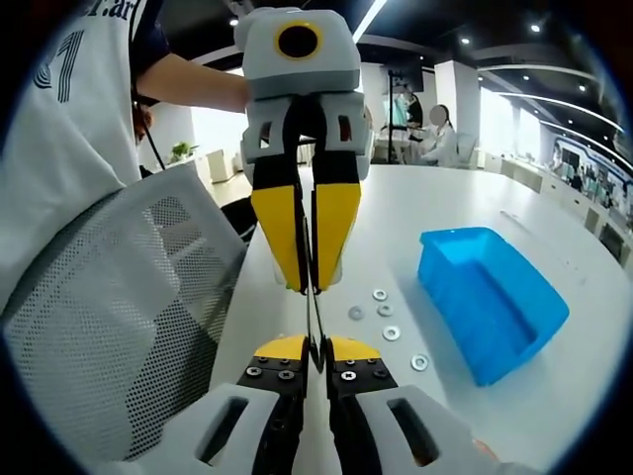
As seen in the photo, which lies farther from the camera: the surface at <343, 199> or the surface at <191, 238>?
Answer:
the surface at <191, 238>
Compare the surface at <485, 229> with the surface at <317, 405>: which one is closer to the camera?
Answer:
the surface at <317, 405>
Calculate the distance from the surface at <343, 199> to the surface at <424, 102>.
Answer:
roughly 465.4 cm
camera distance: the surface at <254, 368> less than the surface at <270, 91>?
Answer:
yes
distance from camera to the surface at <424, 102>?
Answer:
roughly 313.0 cm
